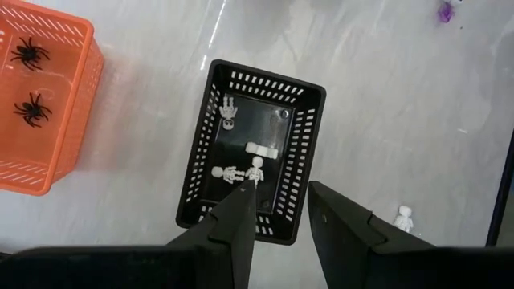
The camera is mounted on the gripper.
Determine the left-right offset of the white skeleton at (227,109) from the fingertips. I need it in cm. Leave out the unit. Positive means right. -4.4
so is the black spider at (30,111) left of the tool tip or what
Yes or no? yes
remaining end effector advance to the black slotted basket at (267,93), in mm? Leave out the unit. 181
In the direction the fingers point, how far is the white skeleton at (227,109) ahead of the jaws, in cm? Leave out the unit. 17.6
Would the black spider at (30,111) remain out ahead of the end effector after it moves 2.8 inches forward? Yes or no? yes
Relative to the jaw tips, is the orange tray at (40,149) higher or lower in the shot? higher
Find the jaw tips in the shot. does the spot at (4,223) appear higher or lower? lower
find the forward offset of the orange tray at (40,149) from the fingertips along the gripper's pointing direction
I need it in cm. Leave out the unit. 14.3
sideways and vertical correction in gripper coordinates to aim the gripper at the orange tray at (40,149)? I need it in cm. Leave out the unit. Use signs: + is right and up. (-22.9, -3.5)
